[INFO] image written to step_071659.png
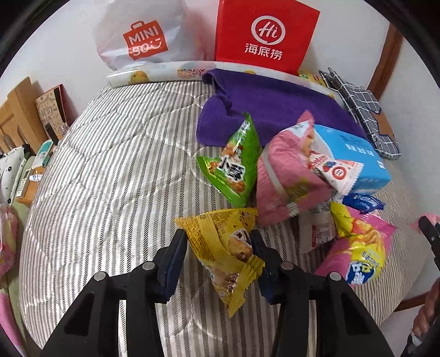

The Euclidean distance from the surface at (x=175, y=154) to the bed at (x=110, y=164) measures 3.4 in.
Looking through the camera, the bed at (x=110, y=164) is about 7.1 in away.
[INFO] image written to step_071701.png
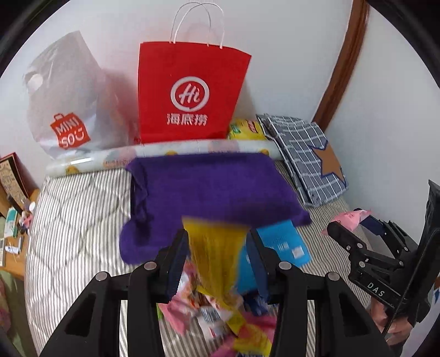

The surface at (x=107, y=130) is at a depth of 11.7 in.
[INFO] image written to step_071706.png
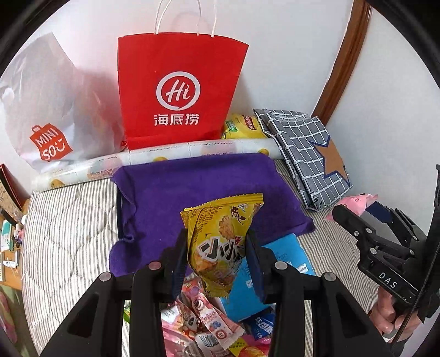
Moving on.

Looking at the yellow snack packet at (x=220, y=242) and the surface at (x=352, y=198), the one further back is the surface at (x=352, y=198).
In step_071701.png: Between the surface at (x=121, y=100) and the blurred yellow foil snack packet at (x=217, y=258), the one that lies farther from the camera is the surface at (x=121, y=100).
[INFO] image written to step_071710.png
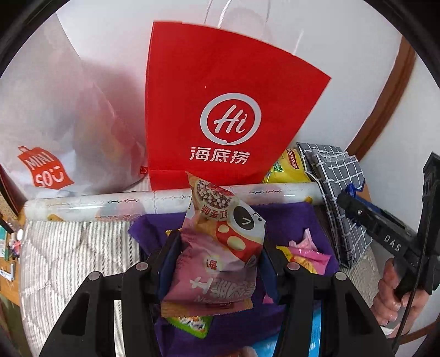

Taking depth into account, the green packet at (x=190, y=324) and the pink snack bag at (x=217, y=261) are 5.8 in apart.
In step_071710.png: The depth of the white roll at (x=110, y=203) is 8.2 in.
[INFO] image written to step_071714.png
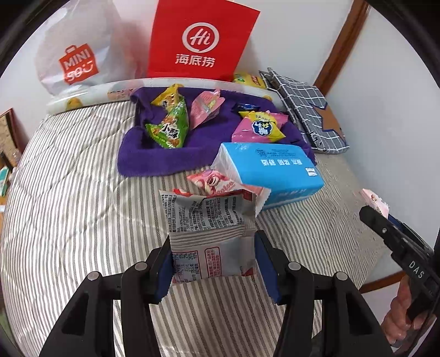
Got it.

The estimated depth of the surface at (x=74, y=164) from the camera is 7.7 in.
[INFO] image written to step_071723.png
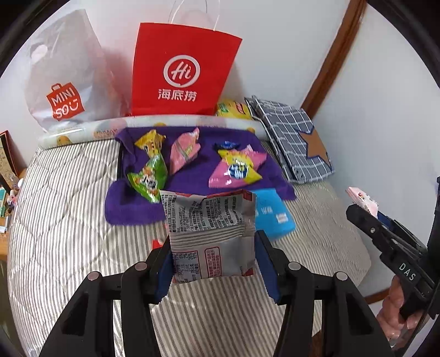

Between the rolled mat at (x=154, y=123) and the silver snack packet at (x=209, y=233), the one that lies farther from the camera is the rolled mat.
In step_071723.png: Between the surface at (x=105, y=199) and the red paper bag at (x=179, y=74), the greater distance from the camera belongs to the red paper bag at (x=179, y=74).
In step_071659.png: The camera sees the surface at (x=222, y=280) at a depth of 3.6 in.
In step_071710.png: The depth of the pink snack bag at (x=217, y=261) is 3.3 in.
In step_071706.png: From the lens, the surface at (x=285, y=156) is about 16.0 in away.
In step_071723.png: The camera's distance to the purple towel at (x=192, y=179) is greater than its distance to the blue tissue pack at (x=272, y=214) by 2.8 in.
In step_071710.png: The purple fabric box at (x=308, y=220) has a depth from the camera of 12.2 in.
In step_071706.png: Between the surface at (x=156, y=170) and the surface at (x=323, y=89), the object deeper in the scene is the surface at (x=323, y=89).
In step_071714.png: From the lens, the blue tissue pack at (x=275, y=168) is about 8.1 in away.
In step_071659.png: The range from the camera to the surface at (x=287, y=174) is 4.6 in.
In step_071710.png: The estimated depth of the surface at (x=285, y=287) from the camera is 2.5 in.
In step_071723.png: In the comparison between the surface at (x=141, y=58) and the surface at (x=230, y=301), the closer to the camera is the surface at (x=230, y=301).
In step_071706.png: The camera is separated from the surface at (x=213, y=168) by 14.4 in.
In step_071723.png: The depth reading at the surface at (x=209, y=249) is 3.8 in.
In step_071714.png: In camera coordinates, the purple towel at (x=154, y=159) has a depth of 7.9 in.
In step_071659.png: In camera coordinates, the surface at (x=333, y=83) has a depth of 14.1 in.
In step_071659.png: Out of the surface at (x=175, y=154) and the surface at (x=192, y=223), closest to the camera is the surface at (x=192, y=223).
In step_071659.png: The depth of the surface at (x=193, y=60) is 12.1 in.
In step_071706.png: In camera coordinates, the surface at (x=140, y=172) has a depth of 12.0 in.
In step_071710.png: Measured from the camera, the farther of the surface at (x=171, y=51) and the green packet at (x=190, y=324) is the green packet at (x=190, y=324).
